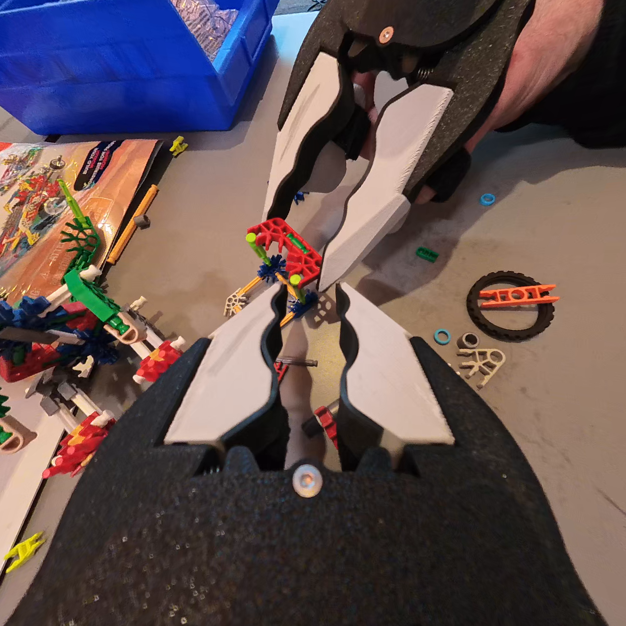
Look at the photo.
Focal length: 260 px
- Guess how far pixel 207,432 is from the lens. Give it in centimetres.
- 6.4 centimetres
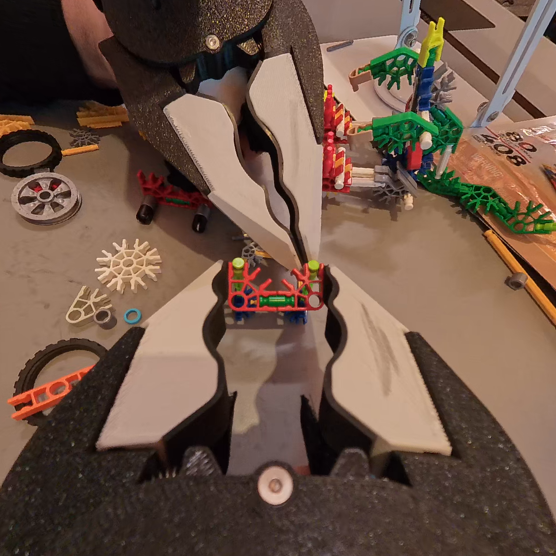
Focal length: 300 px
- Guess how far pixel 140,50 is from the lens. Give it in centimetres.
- 13.0 centimetres
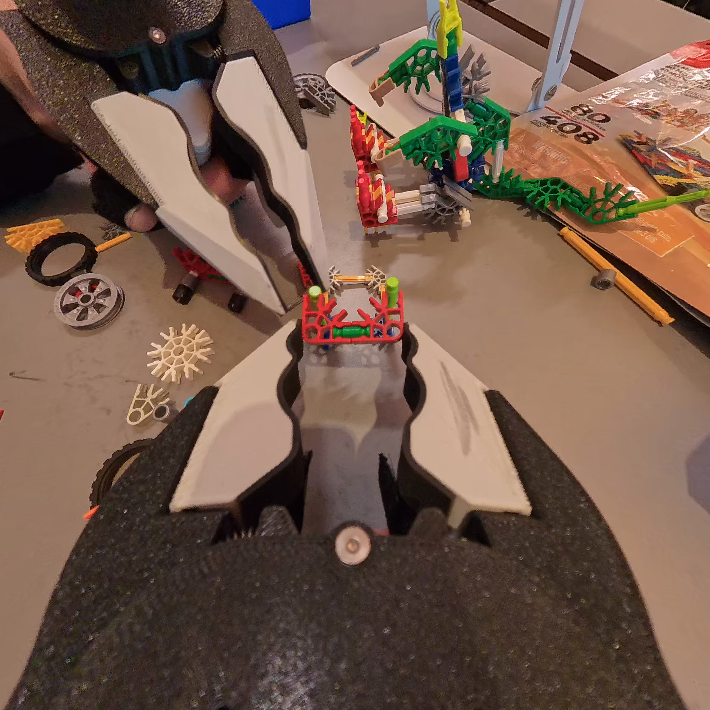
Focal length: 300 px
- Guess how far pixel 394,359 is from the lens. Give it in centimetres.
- 17.9 centimetres
